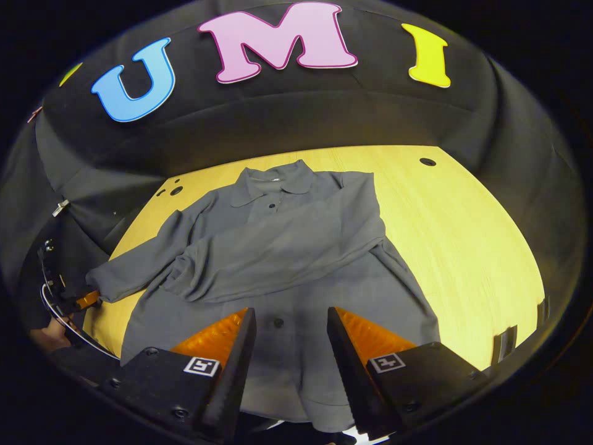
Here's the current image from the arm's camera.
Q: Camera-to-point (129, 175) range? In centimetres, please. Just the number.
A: 55.8
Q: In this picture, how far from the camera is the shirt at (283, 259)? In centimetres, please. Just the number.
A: 31.6
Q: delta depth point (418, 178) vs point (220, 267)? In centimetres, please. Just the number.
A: 12.1
